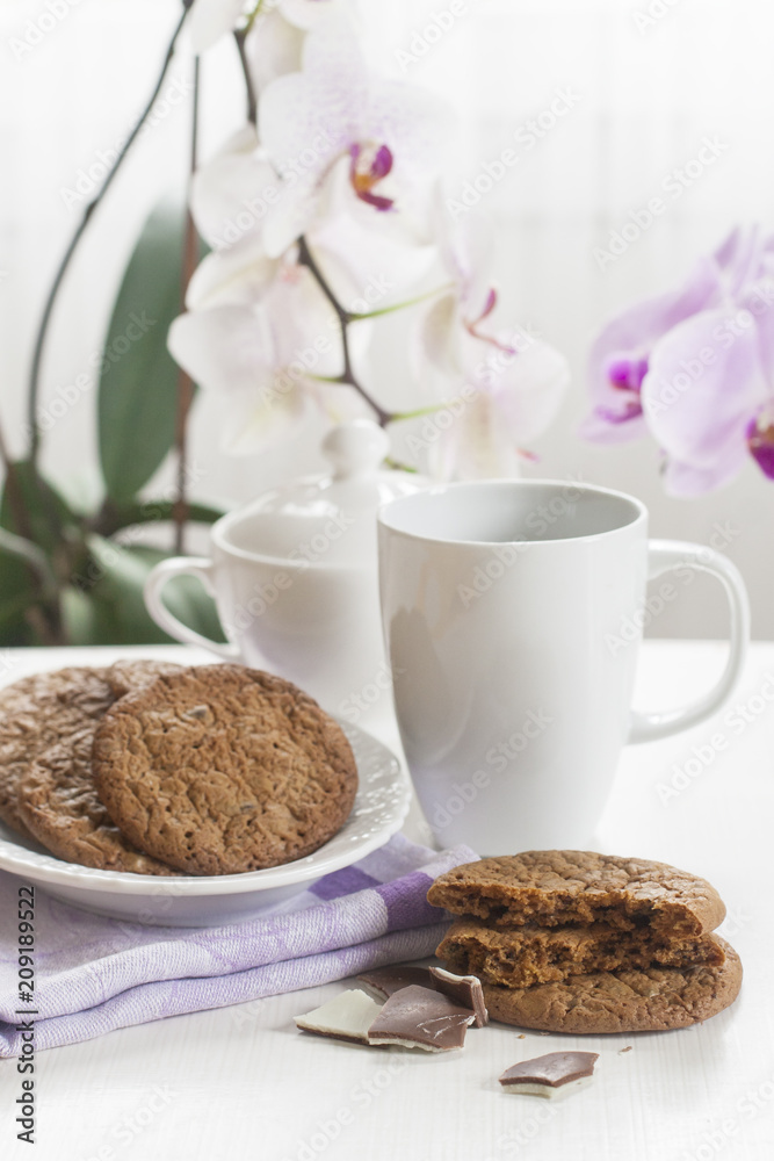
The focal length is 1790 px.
Input: If you measured the bitten cookie located at (x=580, y=893) with a tape, what would you get along its longest side (mm)? Roughly is fine. Answer in a sentence.
Output: The true length of the bitten cookie located at (x=580, y=893), not its pixel size, is 77 mm.
Input: Which is nearer in depth, the orchid stem located at (x=183, y=374) or the bitten cookie located at (x=580, y=893)? Answer in a sentence.
Output: In the depth comparison of the orchid stem located at (x=183, y=374) and the bitten cookie located at (x=580, y=893), the closer one is the bitten cookie.
Input: What's the distance from my viewpoint to the white ceramic mug located at (x=528, y=651) (mm)? Roughly is fine. Answer in a sentence.
Output: Measured from the camera, the white ceramic mug located at (x=528, y=651) is 526 mm away.
Input: What is the direct line distance between the white ceramic mug located at (x=528, y=651) and the orchid stem located at (x=183, y=374) (mm)? Roughly is fine. Answer in a sentence.
Output: In the real scene, the white ceramic mug located at (x=528, y=651) and the orchid stem located at (x=183, y=374) are separated by 406 mm, point to point.
